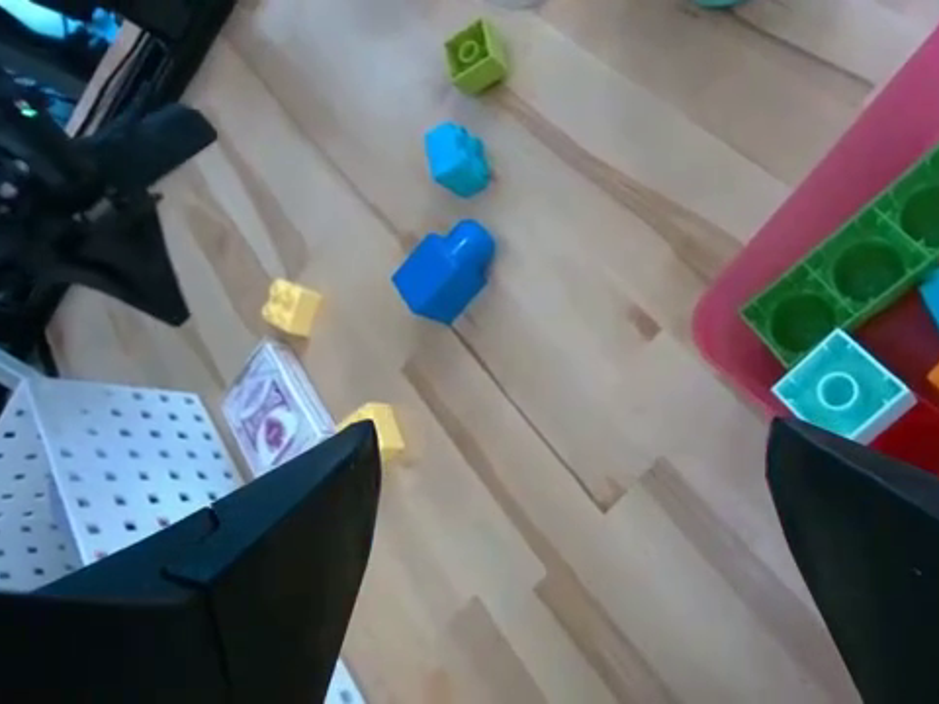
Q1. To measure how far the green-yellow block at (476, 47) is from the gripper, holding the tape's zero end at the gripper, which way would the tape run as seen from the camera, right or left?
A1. left

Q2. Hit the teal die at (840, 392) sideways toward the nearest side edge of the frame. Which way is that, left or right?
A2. right

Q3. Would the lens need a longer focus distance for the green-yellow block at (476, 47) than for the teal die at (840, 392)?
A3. yes

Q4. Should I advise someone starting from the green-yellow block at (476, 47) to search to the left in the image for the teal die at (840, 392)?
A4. no

